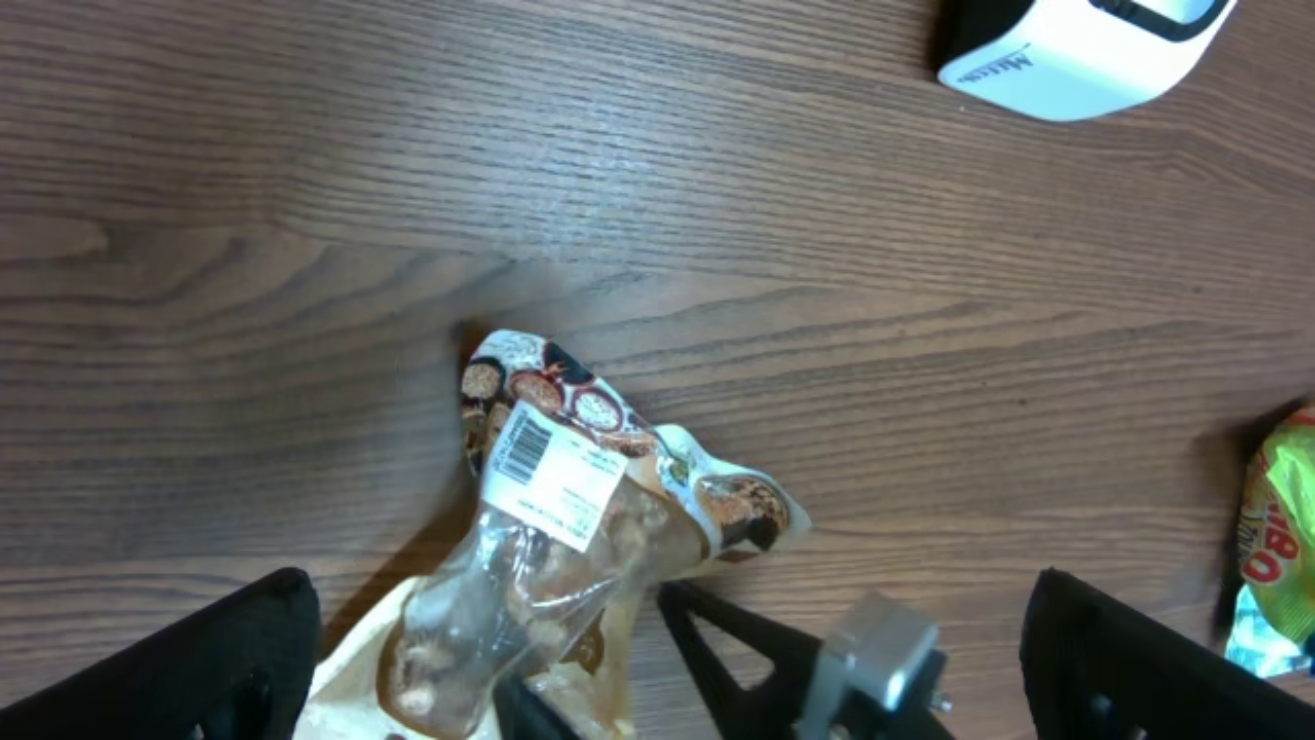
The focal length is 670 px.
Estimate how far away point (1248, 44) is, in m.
0.357
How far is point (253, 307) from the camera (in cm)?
23.8
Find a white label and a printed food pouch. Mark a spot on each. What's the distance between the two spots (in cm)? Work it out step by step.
White label: at (555, 473), depth ≈ 24.0 cm
Printed food pouch: at (613, 506), depth ≈ 25.0 cm
Offset in the image plane ≈ 2.4 cm
Depth offset = 25.0 − 24.0 = 1.0 cm
Distance = √(offset in the image plane² + depth offset²) = √(2.4² + 1.0²) = 2.6 cm
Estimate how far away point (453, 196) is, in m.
0.250
